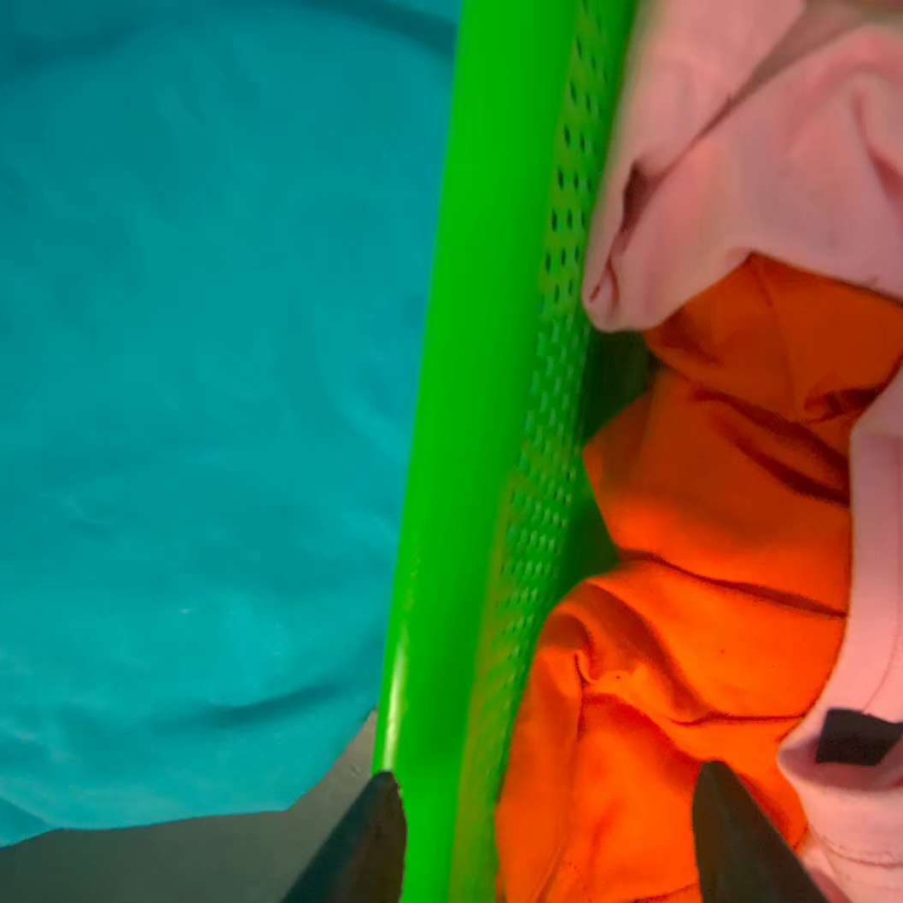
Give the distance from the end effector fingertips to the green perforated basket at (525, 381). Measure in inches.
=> 3.0
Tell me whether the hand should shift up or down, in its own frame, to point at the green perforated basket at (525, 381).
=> up
